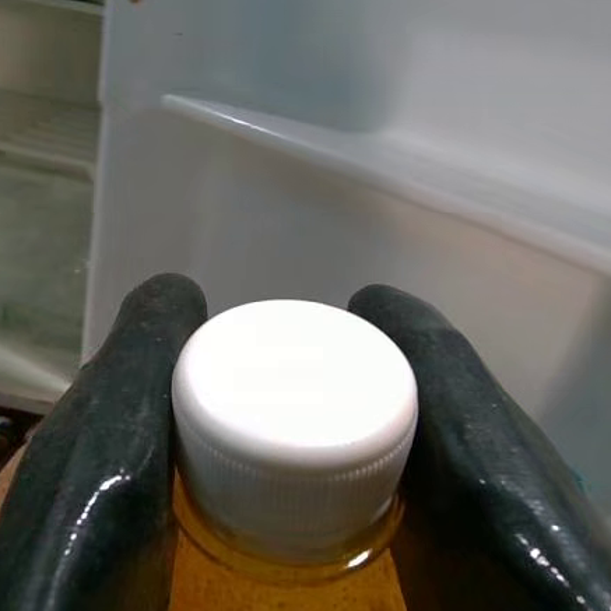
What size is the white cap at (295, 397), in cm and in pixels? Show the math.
Actual size ≈ 3.0 cm
Endpoints: (247, 545), (326, 306)
Apparent size = √((326 − 247)² + (545 − 306)²) = 252 px
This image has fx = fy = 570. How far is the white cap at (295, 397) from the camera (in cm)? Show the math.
Depth = focal length × actual size / apparent size = 570 × 3.0 / 252 = 6.8 cm
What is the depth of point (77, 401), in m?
0.06
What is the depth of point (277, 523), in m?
0.06
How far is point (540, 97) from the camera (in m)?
0.26
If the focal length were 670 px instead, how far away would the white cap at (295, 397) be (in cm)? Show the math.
Depth = focal length × actual size / apparent size = 670 × 3.0 / 252 = 8.0 cm
